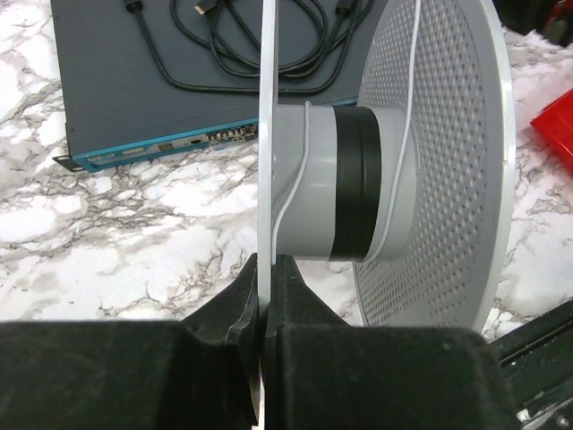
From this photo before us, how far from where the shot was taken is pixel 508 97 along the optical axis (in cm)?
9.2

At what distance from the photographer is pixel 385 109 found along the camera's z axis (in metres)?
0.16

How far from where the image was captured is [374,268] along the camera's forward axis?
183mm

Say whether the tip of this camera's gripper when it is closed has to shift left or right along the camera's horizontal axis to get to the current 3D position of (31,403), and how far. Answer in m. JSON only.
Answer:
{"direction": "left", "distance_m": 0.016}

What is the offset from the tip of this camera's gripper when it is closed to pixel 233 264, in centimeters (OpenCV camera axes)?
(-5.9, 3.4, 26.1)

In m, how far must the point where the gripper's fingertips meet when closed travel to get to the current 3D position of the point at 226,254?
0.27

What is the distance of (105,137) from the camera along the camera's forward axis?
0.39m

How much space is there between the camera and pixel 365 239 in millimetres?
155

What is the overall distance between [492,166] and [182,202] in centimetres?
37.7

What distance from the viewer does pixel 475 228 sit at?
104 millimetres

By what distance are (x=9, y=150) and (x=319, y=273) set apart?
0.41 m

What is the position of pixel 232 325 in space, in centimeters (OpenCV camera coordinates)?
(-1.2, 2.3, 7.6)

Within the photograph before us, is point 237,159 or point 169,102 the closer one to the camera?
point 169,102

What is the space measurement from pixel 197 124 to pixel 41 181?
0.671ft

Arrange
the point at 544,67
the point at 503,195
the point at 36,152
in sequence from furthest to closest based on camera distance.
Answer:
1. the point at 544,67
2. the point at 36,152
3. the point at 503,195

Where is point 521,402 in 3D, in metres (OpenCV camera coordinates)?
(0.262, 0.206, 0.391)

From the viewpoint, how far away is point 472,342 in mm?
34

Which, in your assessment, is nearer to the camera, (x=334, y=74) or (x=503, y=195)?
(x=503, y=195)

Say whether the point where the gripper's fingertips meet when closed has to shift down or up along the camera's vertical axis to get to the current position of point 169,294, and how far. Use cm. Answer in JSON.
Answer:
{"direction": "down", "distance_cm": 6.7}

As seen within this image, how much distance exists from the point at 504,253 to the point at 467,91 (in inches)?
2.01

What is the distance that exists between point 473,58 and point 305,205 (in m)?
0.08

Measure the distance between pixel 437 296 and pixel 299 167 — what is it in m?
0.07

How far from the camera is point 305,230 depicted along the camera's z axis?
0.15 m

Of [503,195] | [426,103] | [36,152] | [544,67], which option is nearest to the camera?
[503,195]

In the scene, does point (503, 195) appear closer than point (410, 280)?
Yes

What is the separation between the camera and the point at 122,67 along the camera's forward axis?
414 millimetres

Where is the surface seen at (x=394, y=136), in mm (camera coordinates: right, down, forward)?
(45, -35, 148)
